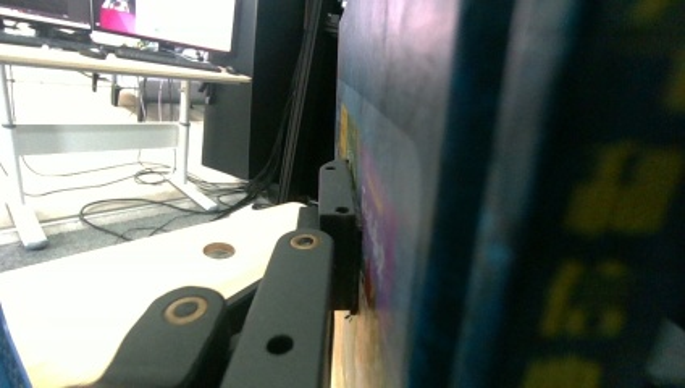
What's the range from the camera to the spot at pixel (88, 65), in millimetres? 1240mm.
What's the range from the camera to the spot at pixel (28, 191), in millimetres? 1689mm.
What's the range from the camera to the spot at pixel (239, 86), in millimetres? 1804mm.
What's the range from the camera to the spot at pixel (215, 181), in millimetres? 2279mm.
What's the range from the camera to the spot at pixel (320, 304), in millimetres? 63mm.
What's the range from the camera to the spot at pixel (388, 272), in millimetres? 64mm.
